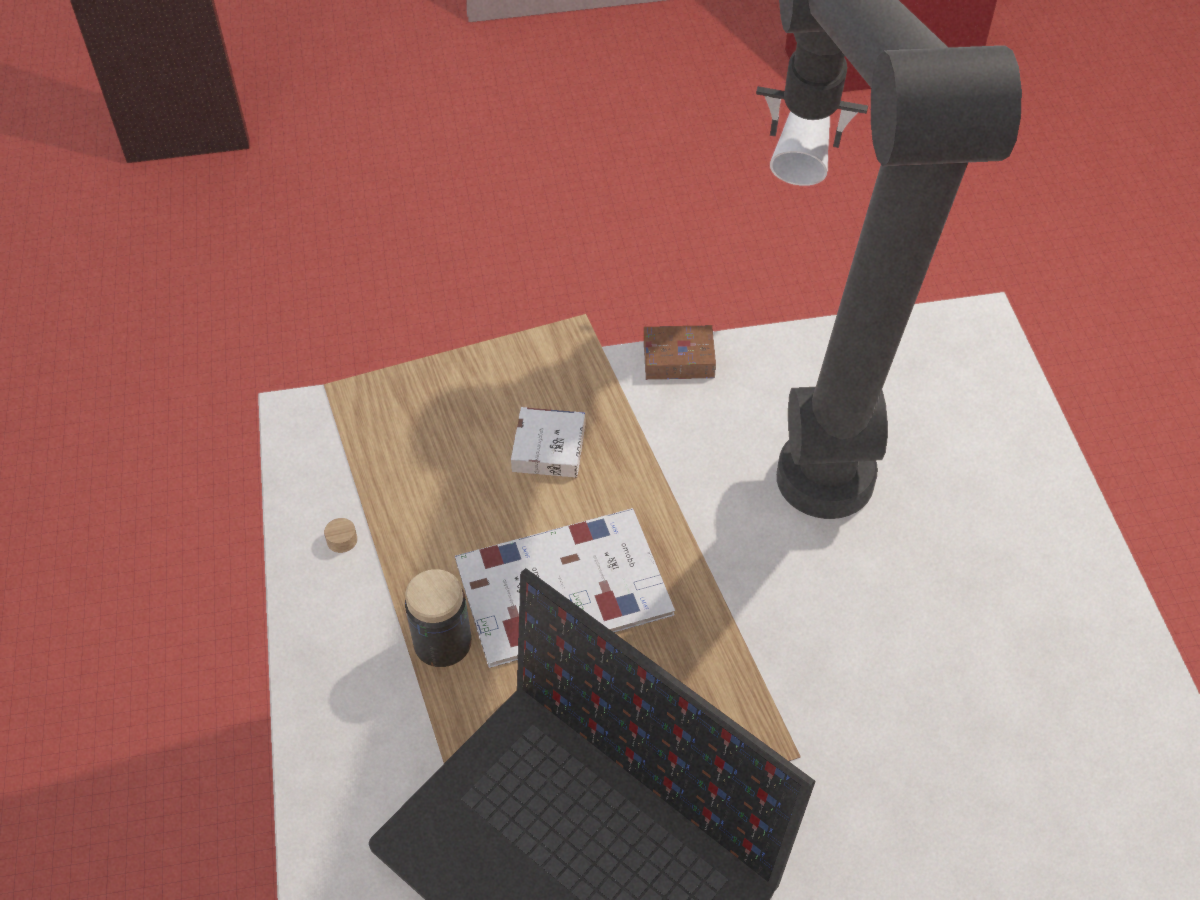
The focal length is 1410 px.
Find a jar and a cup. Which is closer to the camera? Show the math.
Jar: pixel (438, 618), depth ≈ 149.2 cm
Cup: pixel (802, 151), depth ≈ 170.8 cm
Comparison: 149.2 < 170.8
Closer: jar
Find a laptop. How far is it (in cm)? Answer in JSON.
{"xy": [598, 784], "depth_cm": 147.6}
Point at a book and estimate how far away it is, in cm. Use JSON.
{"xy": [575, 566], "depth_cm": 164.3}
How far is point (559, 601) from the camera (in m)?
1.369
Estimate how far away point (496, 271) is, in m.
3.012
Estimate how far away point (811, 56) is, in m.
1.566
